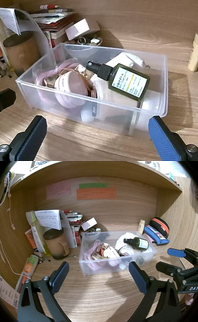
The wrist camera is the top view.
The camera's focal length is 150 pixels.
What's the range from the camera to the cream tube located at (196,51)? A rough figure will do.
About 31 centimetres from the camera.
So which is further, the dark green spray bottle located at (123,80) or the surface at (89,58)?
The surface at (89,58) is farther.
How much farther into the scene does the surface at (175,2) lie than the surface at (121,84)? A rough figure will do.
That's about 11 centimetres.
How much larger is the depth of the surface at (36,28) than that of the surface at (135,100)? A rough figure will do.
Close to 15 centimetres.
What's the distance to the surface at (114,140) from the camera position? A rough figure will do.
It's 23 centimetres away.
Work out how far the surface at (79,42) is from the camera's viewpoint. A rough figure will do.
It's about 39 centimetres away.
